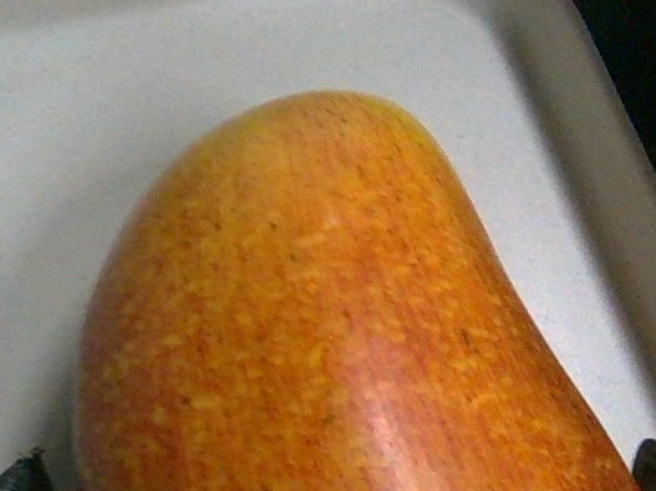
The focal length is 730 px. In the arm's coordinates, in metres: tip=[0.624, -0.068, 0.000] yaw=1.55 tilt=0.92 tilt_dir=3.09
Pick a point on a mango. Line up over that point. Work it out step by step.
Mango: pixel (382, 470)
Spot straight below the gripper: (334, 485)
Offset right in the picture ≈ 0.000 m
Offset up in the picture ≈ -0.005 m, ignoring height (the point only appears above the landing spot because of the viewpoint)
Picture right, in the arm's axes = (cos(yaw), sin(yaw)) = (cos(1.55), sin(1.55)) = (0.021, 1.000)
Picture up, in the arm's axes = (-sin(yaw), cos(yaw)) = (-1.000, 0.021)
Move = offset right * picture right + offset up * picture up = 0.000 * (0.021, 1.000) + (-0.005) * (-1.000, 0.021) = (0.005, 0.000) m
Target = tip + move = (0.624, -0.068) + (0.005, 0.000) = (0.629, -0.068) m
Length of the move = sqrt(0.005^2 + 0.000^2) = 0.005 m
Lined up already (within 0.02 m)? 0.005 < 0.02, so yes
